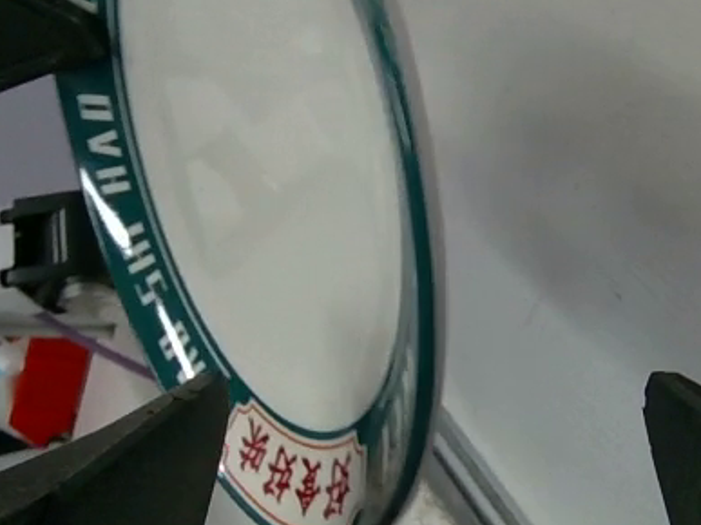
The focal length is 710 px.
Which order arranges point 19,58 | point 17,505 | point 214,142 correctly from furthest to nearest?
point 19,58
point 214,142
point 17,505

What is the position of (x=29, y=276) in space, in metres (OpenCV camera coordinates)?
(-0.209, 0.009, 0.495)

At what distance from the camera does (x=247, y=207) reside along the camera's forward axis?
0.640 ft

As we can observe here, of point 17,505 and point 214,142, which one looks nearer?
point 17,505

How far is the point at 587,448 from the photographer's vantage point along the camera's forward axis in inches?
11.54

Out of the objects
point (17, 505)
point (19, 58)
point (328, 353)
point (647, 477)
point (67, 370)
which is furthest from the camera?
point (67, 370)

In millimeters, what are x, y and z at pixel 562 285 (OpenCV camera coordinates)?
(96, 10, 316)

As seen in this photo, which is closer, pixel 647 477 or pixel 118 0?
pixel 118 0

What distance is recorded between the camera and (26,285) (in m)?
0.498

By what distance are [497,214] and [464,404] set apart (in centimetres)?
10.0

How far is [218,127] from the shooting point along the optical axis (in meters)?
0.198

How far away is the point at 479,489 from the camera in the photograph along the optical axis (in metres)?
0.353

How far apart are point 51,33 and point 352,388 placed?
147mm

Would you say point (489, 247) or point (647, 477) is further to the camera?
point (489, 247)

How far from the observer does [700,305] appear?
0.255 metres

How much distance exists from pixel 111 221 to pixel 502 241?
0.183 metres

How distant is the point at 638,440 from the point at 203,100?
0.676ft

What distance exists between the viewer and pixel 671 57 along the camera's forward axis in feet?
0.904

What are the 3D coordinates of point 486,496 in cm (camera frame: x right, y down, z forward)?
(6.8, 11.7, 34.7)

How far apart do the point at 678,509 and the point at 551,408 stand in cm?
20.0

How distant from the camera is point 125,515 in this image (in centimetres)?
10.5

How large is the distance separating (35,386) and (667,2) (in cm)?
91.9

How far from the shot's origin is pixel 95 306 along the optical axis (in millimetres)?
515
